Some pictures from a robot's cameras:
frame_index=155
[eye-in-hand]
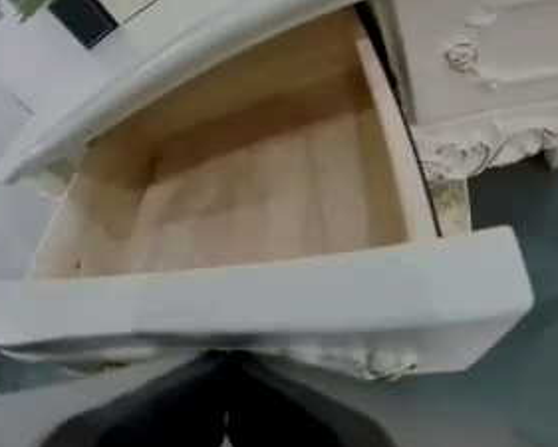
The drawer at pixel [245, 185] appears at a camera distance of 11.5 inches.
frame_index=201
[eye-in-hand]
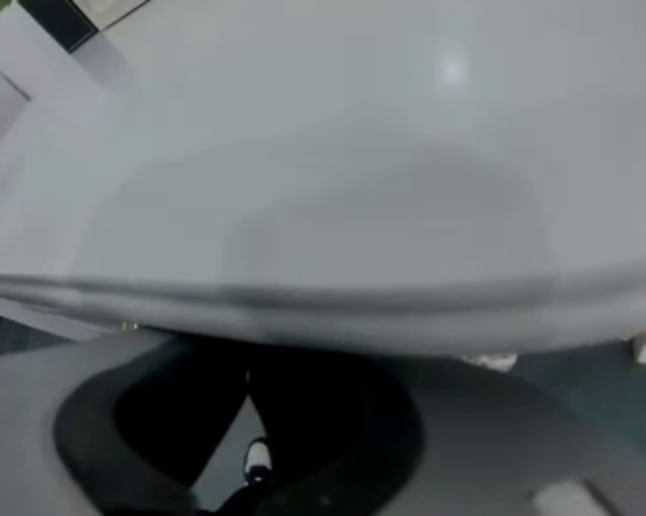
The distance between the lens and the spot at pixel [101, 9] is 8.0 inches.
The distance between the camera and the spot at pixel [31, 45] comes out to 14.1 inches.
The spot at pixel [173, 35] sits 5.4 inches from the camera.
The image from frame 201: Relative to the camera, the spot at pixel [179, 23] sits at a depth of 5.6 inches.
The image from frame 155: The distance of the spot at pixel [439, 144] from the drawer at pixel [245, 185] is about 7.6 inches.
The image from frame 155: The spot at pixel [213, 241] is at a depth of 10.8 inches.
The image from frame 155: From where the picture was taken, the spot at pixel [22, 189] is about 29.5 inches away.
